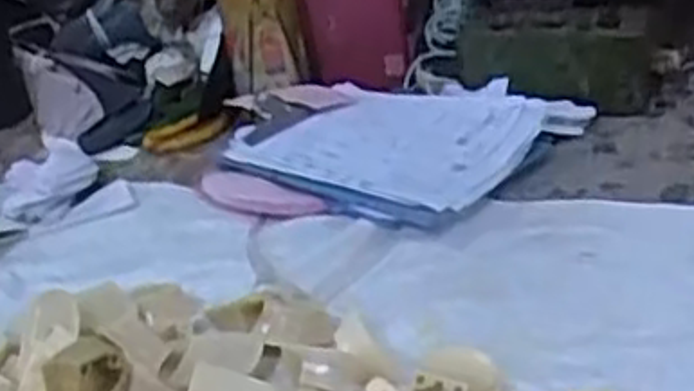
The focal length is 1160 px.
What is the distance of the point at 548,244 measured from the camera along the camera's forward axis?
735 millimetres

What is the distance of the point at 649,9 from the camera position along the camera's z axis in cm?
91.2

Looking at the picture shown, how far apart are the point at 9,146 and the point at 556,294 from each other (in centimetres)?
58.0

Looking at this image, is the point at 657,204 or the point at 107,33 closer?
the point at 657,204

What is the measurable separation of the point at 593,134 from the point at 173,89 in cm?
37.7

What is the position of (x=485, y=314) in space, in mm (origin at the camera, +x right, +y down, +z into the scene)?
(78, 67, 659)

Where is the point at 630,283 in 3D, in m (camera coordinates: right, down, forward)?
(0.166, 0.052, 0.685)

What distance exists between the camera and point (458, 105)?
89.5 centimetres

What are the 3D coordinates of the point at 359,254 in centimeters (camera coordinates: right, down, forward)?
(0.8, 3.7, 73.3)

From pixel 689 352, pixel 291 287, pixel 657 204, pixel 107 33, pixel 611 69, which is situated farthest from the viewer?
pixel 107 33

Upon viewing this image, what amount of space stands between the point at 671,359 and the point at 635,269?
0.092 meters

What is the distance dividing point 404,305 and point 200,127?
36.9 centimetres

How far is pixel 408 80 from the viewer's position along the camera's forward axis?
3.362 ft

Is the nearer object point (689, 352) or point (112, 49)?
point (689, 352)

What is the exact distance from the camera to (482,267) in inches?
28.19

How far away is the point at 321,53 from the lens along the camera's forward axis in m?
0.991

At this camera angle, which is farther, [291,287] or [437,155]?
[437,155]

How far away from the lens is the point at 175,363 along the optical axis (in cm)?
65.5

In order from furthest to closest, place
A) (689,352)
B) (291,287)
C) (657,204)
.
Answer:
(657,204)
(291,287)
(689,352)

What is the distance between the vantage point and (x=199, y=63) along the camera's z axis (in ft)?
3.355

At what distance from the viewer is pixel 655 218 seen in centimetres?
75.1

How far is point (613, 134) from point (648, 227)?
0.137m

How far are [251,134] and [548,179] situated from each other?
0.228m
